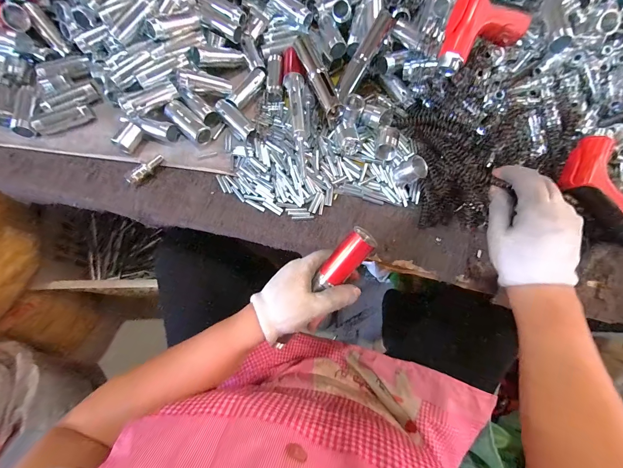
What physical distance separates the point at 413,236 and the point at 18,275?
0.717m

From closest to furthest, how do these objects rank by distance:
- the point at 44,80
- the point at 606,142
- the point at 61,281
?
the point at 606,142, the point at 44,80, the point at 61,281

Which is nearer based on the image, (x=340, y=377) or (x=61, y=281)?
(x=340, y=377)

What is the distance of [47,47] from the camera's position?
0.405m

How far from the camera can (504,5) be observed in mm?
324

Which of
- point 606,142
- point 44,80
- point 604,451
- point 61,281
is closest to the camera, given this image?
point 604,451

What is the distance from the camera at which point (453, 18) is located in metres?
0.318

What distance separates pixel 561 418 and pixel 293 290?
0.269 metres

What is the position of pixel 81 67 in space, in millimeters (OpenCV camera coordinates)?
(-337, -244, 416)

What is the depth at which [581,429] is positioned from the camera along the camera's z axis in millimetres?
244

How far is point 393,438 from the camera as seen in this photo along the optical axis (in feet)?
0.897

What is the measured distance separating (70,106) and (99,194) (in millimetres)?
128

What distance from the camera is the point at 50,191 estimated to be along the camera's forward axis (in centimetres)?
38.1

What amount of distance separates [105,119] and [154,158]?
0.103 m

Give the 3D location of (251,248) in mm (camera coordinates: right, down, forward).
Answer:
(-132, 31, 618)

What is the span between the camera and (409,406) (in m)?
0.425

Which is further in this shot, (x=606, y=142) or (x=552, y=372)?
(x=606, y=142)

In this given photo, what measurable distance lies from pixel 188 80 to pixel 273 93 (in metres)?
0.114

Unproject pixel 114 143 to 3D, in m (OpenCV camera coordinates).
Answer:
(-0.259, -0.119, 0.373)

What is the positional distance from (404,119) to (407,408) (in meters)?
0.426

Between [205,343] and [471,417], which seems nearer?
[205,343]

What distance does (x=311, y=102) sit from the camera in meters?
0.406

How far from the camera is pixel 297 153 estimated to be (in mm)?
374
